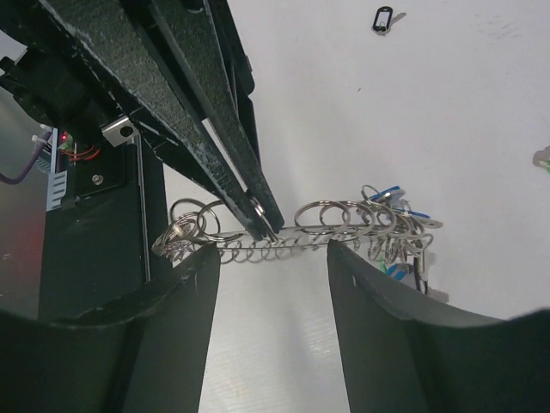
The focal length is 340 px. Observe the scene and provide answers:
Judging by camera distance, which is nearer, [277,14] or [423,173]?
[423,173]

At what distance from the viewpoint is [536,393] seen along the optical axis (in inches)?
1.40

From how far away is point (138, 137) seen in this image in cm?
46.4

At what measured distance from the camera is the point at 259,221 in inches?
4.75

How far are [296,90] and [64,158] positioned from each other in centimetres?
33.9

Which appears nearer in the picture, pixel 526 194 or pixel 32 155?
pixel 526 194

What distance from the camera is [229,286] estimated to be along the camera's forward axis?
1.176 ft

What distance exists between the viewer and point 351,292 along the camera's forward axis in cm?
10.4

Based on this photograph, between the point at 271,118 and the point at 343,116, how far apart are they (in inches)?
3.62

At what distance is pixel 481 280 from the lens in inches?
12.50

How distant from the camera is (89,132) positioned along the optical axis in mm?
428

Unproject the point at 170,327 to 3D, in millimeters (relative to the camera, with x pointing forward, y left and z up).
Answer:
(80, 25, -28)

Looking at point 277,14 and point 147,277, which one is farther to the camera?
point 277,14

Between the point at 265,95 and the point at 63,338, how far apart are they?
0.442 meters

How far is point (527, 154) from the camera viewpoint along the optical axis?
356 millimetres

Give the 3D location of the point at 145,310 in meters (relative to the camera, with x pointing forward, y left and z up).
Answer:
(0.076, 0.030, -0.023)

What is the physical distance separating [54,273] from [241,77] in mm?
371
